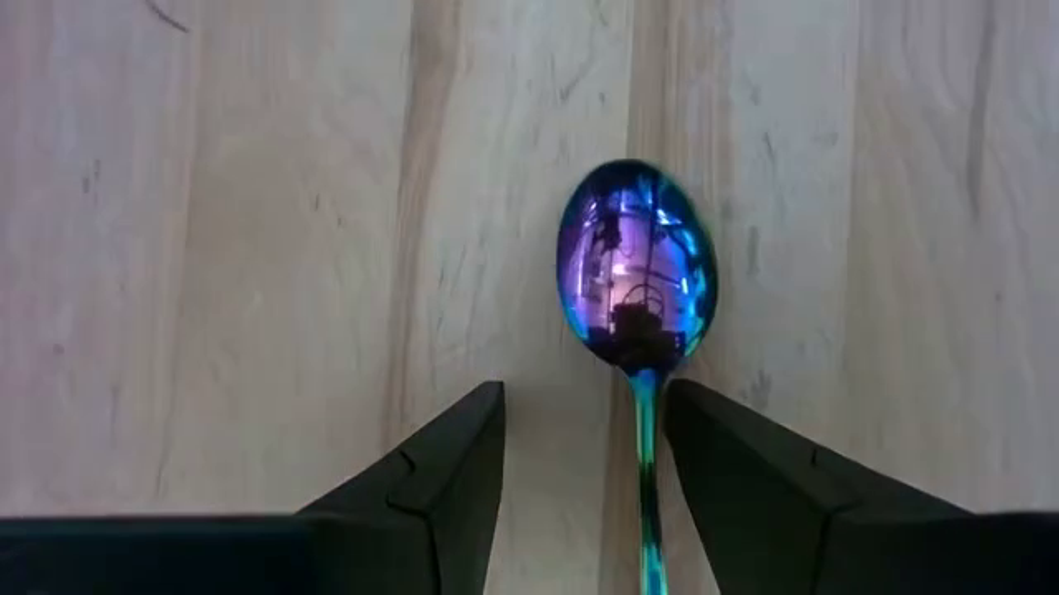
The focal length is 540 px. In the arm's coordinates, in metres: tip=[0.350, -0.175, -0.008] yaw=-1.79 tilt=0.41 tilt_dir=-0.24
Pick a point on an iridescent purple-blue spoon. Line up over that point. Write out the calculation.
Iridescent purple-blue spoon: at (637, 273)
Going straight down, the gripper lands at: (583, 396)
Offset right in the picture ≈ 0.007 m
Offset up in the picture ≈ 0.022 m
Picture right, in the arm's axes = (cos(yaw), sin(yaw)) = (cos(-1.79), sin(-1.79)) = (-0.217, -0.976)
Picture up, in the arm's axes = (-sin(yaw), cos(yaw)) = (0.976, -0.217)
Move = offset right · picture right + offset up · picture up = 0.007 · (-0.217, -0.976) + 0.022 · (0.976, -0.217) = (0.020, -0.012) m
Target = tip + move = (0.350, -0.175) + (0.020, -0.012) = (0.370, -0.187) m
Distance to move = √(0.020² + (-0.012)²) = 0.023 m
Lined up to begin with (within 0.02 m)? 0.023 ≥ 0.02, so no
